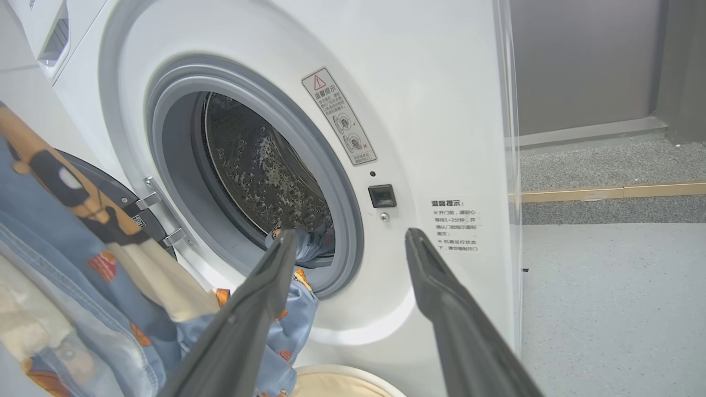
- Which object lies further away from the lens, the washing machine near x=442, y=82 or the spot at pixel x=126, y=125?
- The spot at pixel x=126, y=125.
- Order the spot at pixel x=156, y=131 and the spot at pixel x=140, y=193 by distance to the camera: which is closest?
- The spot at pixel x=156, y=131.
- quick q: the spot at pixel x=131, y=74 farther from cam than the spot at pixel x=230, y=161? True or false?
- False.
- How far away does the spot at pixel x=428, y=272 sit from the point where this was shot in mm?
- About 80 mm.
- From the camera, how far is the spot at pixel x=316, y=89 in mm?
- About 216 mm.
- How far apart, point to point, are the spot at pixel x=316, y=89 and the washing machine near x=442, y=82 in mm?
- About 101 mm.
